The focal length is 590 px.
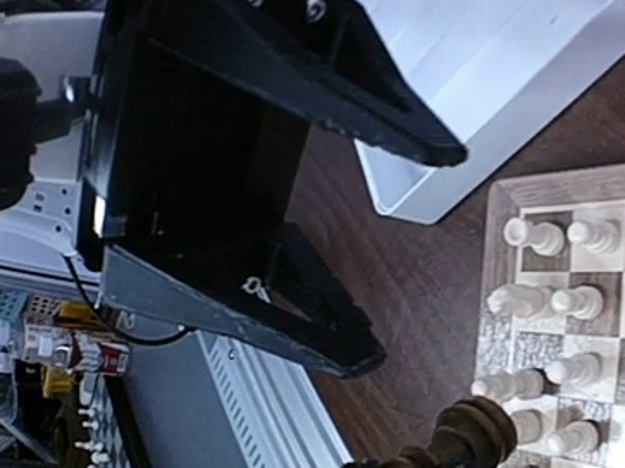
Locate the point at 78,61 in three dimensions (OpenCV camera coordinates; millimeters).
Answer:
(-68, -47, 153)

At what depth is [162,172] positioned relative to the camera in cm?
16.2

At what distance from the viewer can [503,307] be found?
9.90 inches

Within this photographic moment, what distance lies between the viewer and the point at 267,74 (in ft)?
0.390

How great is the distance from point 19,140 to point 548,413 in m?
0.251

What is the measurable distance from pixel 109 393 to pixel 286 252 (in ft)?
2.394

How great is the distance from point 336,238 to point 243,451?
0.229m

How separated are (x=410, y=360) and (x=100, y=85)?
0.931 ft

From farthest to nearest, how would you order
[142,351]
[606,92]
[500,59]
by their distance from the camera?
[142,351] → [500,59] → [606,92]

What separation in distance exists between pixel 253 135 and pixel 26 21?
0.076 metres

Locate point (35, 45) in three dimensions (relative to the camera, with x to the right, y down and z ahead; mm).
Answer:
(-77, -48, 141)

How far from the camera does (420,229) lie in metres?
0.389

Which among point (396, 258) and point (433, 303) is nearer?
point (433, 303)

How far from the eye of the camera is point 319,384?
45.4 centimetres

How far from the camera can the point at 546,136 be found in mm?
314

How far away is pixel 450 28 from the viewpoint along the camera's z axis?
39.0 cm

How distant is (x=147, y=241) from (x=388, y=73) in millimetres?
82

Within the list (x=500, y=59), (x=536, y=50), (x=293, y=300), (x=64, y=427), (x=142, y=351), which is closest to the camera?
(x=293, y=300)

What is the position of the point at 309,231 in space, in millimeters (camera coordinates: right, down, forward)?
(-3, -2, 499)

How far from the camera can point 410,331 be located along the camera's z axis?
1.252ft

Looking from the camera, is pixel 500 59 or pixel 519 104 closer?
pixel 519 104

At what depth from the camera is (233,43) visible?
0.121 meters

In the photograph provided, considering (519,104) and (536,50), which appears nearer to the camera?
(519,104)
